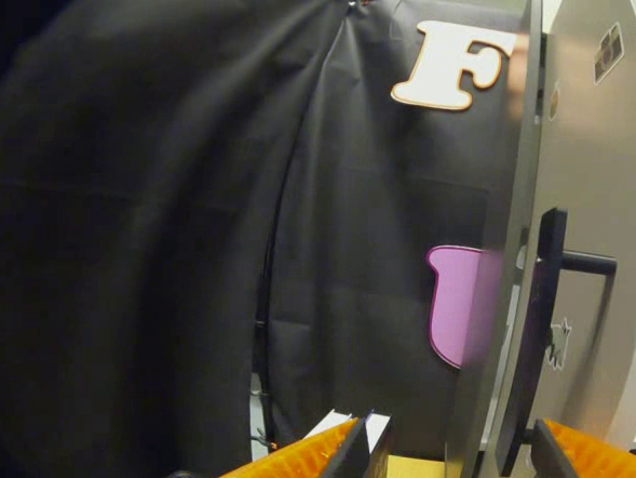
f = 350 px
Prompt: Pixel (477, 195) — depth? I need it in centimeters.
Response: About 62.1cm

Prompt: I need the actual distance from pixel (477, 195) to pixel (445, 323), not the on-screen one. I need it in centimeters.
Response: About 30.0cm

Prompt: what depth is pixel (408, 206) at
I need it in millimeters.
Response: About 664mm

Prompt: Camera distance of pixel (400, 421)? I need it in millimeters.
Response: About 649mm

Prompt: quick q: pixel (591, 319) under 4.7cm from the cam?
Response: No

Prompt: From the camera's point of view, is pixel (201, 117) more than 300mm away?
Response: Yes

